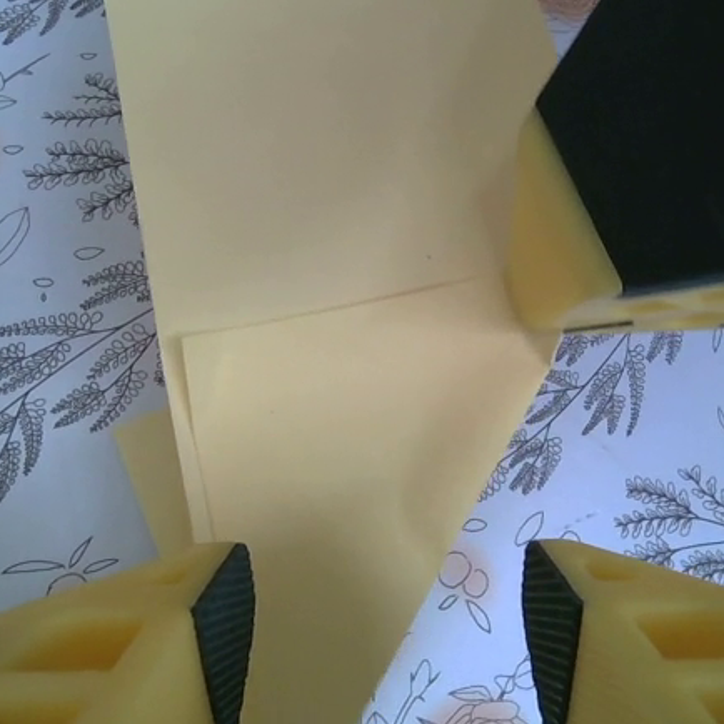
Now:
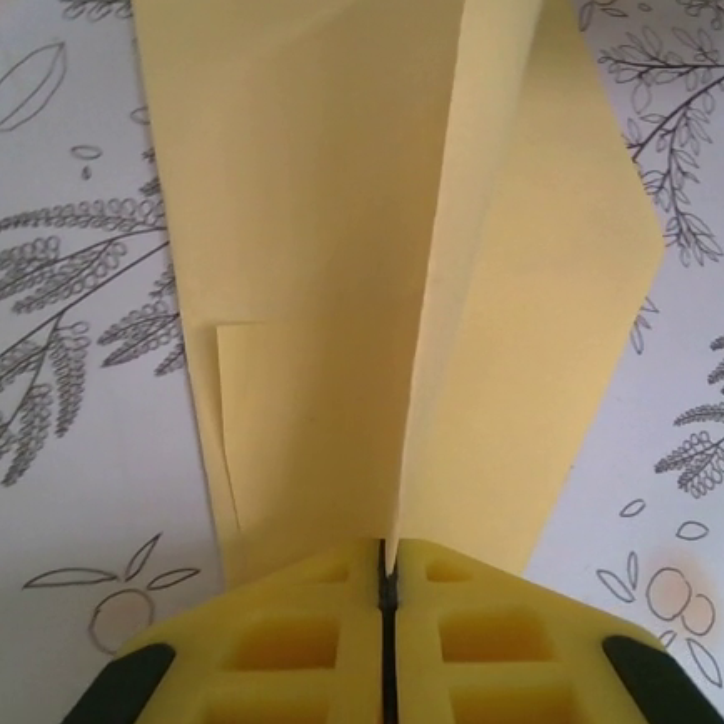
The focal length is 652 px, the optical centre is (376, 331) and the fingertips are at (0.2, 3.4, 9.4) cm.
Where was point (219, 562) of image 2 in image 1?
[152, 547]
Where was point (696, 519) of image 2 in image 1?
[478, 517]
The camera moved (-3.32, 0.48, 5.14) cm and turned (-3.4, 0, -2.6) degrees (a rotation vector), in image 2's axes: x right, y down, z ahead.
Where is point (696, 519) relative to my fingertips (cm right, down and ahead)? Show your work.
Match in image 1: (478, 517)
Lens distortion: small
With the camera's turn undone = (478, 517) rotated by (3.4, 0, 2.6) degrees = (469, 480)
Disparity in x = 469 - 696 = -227 px
Pixels from centre = 469 - 376 = 93 px
Depth = (focal length * move right - pixels from centre * move ahead) / disparity = (652 * (-3.32) - 93 * 5.14) / (-227) = (-2164.64 - 478.02) / (-227) = -2642.66 / (-227) = 11.6 cm
Right of the camera = (x - centre x) * depth / focal length = (696 - 376) * 11.6 / 652 = 5.7 cm
Down from the camera = (y - centre y) * depth / focal length = (519 - 331) * 11.6 / 652 = 3.3 cm
From the fingertips = (right, down, depth) - fingertips = (5.7, 3.3, 11.6) - (0.2, 3.4, 9.4) = (5.5, -0.1, 2.2) cm
Between the fingers? no
